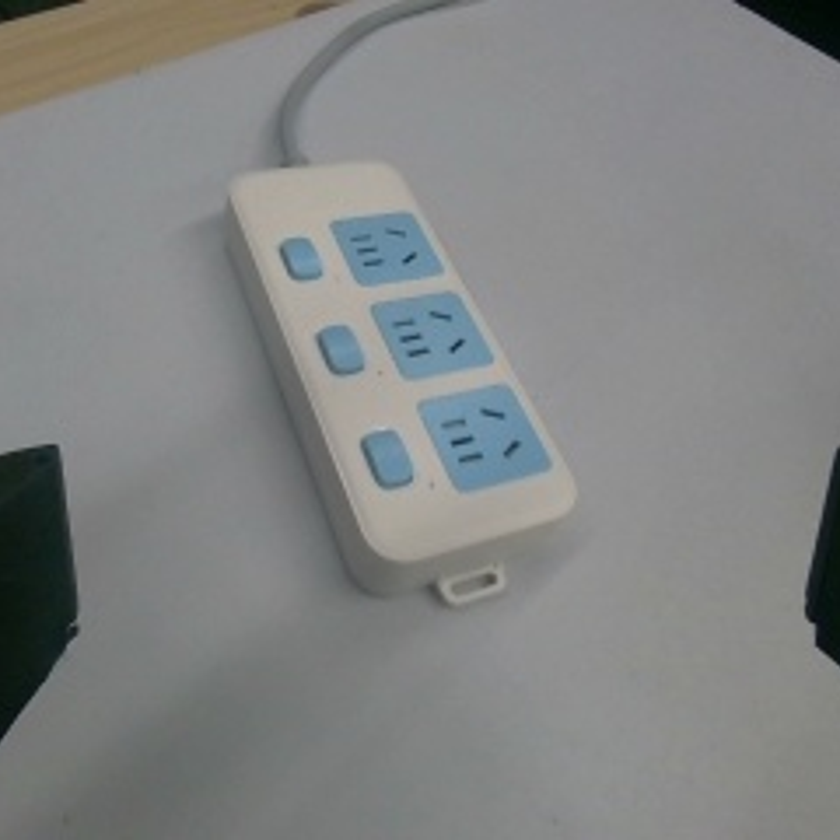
Question: Teleop here, how wide is the power strip so I can set the jaws in cm? Format: JSON
Answer: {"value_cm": 7.2}

